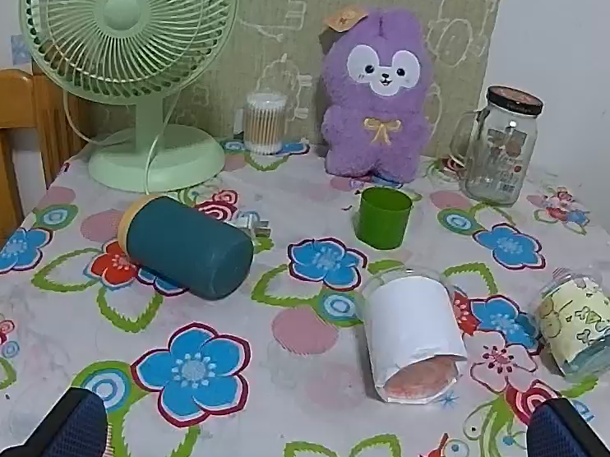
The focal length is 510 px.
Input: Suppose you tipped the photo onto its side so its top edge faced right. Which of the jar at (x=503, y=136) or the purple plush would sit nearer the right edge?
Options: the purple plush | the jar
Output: the purple plush
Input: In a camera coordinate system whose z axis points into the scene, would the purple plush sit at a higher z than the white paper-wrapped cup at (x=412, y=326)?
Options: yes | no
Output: yes
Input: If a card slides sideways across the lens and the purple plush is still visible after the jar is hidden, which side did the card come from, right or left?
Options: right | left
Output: right
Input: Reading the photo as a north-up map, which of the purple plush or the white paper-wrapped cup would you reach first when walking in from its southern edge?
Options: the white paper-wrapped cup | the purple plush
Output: the white paper-wrapped cup
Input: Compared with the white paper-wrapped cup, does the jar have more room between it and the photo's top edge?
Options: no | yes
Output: no
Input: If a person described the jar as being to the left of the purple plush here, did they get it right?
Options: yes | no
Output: no
